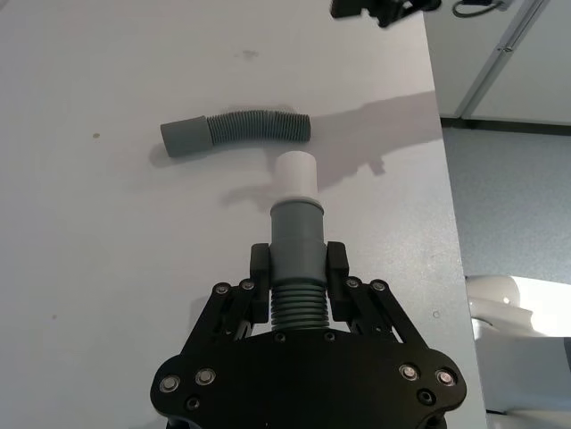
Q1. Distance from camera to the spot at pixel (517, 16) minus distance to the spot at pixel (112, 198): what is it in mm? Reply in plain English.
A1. It's 872 mm farther away.

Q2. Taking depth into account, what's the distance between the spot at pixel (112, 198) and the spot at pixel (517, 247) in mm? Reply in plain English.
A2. I get 1389 mm.

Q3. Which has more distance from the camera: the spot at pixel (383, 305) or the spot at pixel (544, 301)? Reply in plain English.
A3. The spot at pixel (544, 301), it's more distant.

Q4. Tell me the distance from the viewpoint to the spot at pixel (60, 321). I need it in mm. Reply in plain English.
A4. Roughly 206 mm from the viewpoint.

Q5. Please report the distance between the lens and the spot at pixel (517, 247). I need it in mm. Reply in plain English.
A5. Roughly 1252 mm from the viewpoint.

